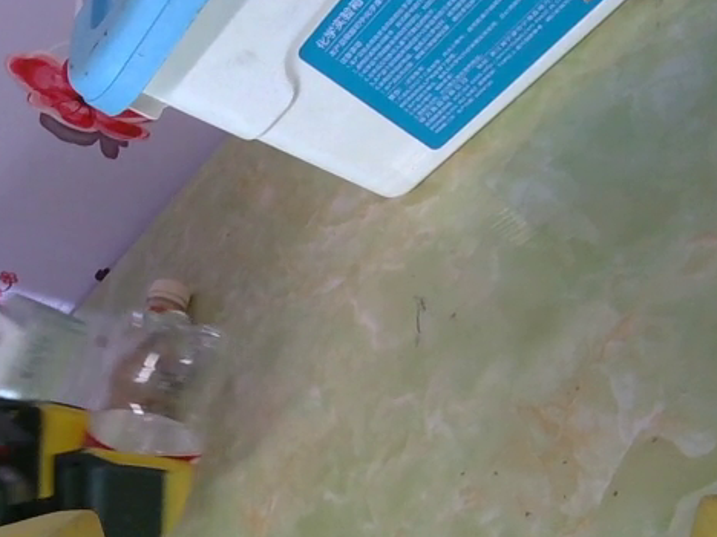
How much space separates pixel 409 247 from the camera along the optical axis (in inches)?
13.50

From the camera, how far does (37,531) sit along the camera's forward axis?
0.083 metres

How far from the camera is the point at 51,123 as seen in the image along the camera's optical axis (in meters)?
0.550

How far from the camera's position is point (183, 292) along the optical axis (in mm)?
511

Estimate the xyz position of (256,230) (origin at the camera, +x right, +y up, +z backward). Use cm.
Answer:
(-7.9, 2.9, -47.4)

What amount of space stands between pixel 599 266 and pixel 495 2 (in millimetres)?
125

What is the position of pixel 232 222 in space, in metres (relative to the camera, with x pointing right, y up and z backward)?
(-0.106, 0.038, -0.508)

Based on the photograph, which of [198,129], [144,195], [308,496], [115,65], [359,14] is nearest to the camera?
[115,65]

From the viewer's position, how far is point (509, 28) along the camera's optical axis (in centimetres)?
27.7

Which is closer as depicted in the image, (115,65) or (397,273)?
(115,65)

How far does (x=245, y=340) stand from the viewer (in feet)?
1.426

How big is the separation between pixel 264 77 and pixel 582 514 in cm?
22.2

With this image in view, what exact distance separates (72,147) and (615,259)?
50.8cm

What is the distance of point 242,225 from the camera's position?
0.493 metres

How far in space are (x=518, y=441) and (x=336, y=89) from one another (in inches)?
7.03

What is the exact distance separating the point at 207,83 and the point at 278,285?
193 mm

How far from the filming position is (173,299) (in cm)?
50.3

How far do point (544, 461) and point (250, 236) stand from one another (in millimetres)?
305

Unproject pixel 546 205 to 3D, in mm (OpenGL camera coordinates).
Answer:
(90, 30, -284)

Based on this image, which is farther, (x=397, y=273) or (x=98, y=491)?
(x=397, y=273)

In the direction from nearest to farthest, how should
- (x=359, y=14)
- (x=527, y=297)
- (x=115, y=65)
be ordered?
(x=115, y=65)
(x=359, y=14)
(x=527, y=297)

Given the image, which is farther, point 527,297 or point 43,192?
point 43,192

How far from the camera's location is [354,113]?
0.959 ft
